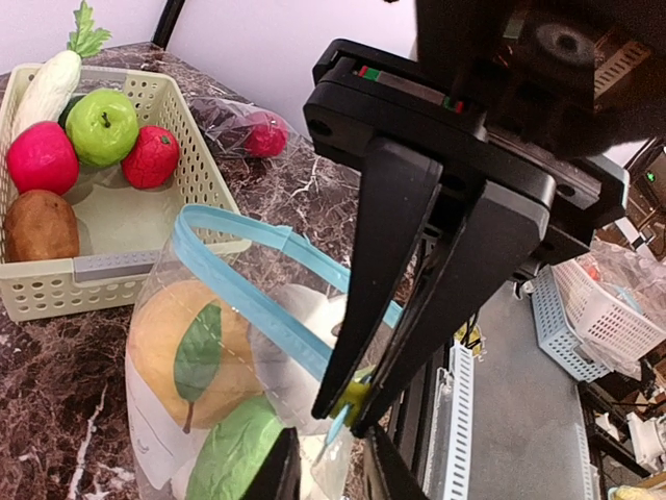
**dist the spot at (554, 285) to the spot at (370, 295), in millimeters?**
784mm

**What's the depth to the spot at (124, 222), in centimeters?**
32.1cm

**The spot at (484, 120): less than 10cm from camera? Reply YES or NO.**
YES

